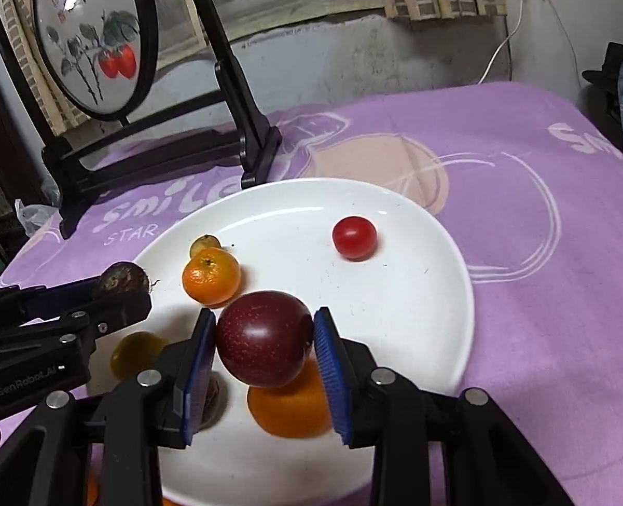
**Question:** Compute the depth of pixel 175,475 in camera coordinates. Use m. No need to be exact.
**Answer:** 0.12

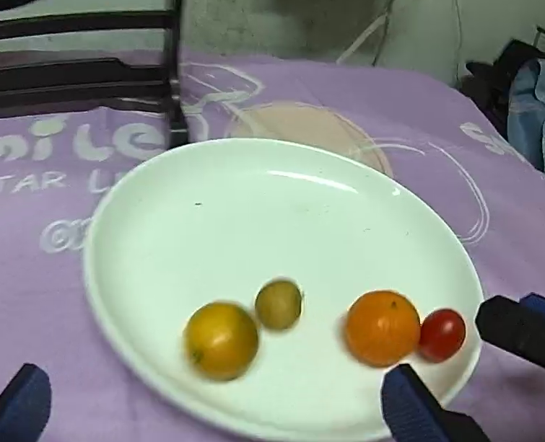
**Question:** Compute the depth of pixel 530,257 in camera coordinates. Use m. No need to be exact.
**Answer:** 0.36

